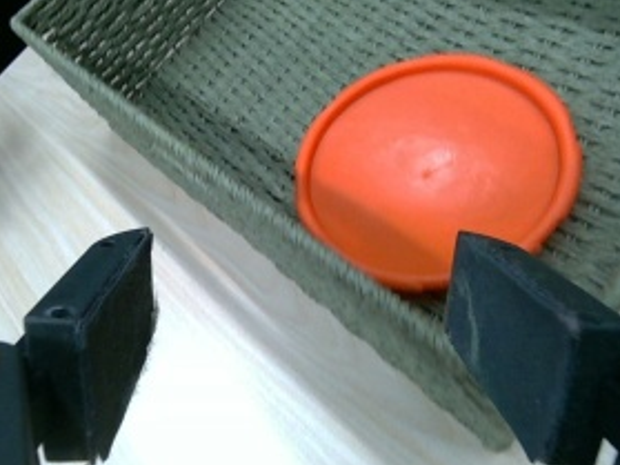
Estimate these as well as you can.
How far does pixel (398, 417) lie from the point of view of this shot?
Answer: 9.7 inches
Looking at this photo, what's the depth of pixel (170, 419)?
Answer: 11.1 inches
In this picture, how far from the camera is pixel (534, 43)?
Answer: 12.3 inches
